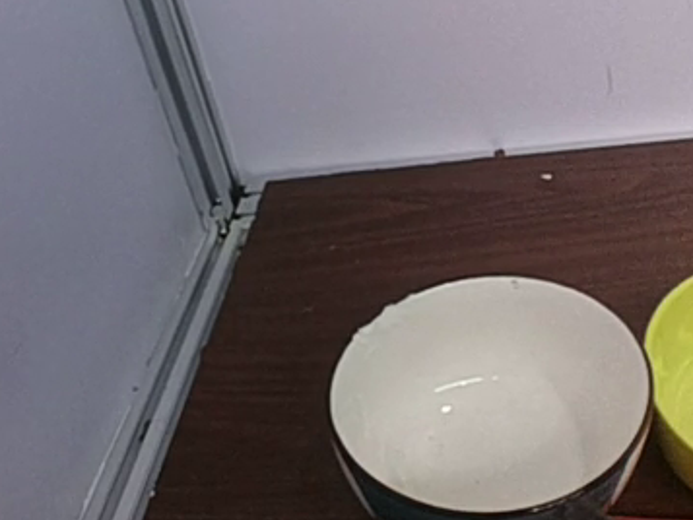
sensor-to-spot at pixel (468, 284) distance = 10.4 in
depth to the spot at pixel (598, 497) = 7.3 in
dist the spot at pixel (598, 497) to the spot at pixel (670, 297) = 4.0 in
